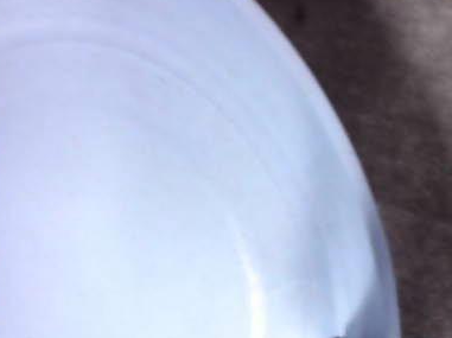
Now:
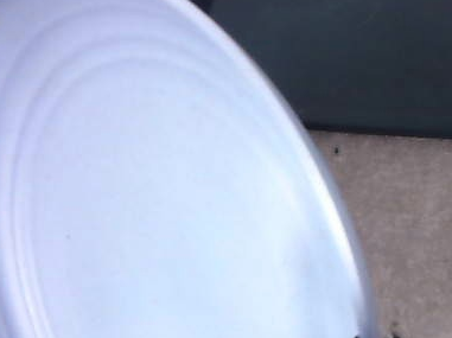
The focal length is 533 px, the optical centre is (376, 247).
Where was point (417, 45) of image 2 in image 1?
out of view
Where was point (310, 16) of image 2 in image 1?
out of view
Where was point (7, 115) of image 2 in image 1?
out of view
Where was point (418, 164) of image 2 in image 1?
out of view
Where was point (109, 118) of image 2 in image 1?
out of view
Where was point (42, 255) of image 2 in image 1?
out of view
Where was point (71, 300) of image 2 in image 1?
out of view
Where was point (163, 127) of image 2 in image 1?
out of view
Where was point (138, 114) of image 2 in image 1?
out of view
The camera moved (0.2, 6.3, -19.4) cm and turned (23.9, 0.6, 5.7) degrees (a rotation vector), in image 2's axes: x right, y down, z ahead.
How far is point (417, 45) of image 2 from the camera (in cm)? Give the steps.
In image 1: out of view, so can't triangulate
Estimated depth ≈ 32.5 cm
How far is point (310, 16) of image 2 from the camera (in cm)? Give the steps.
In image 1: out of view, so can't triangulate
Estimated depth ≈ 34.6 cm
